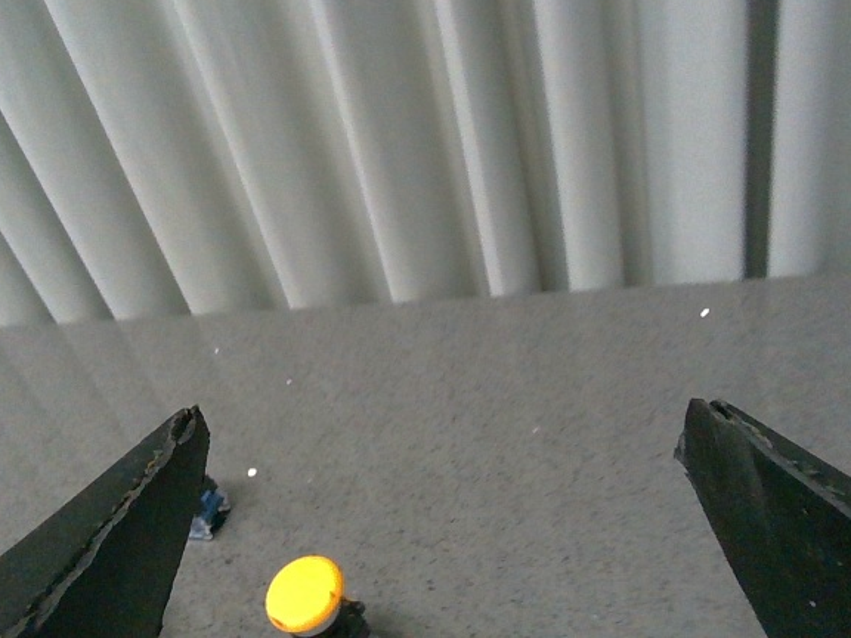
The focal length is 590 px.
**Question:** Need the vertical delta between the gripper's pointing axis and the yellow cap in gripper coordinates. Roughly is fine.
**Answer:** That's 20 cm down, gripper frame.

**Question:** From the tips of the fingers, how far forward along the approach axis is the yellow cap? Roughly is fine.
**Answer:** 10 cm.

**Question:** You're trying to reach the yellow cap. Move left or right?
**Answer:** Left for the yellow cap.

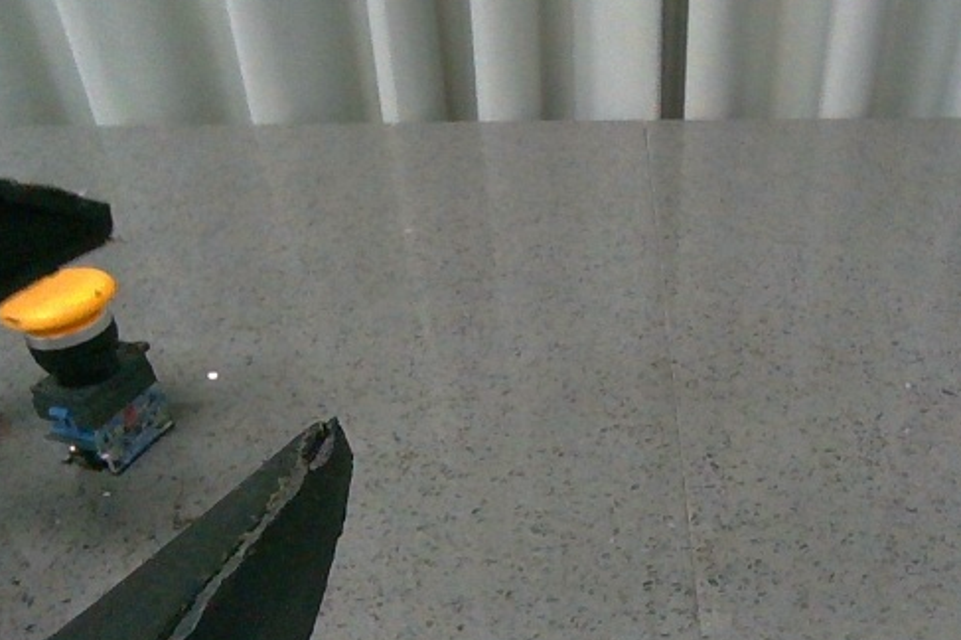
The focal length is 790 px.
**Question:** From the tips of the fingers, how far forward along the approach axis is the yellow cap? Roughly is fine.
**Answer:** 16 cm.

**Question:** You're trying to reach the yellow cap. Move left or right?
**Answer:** Left for the yellow cap.

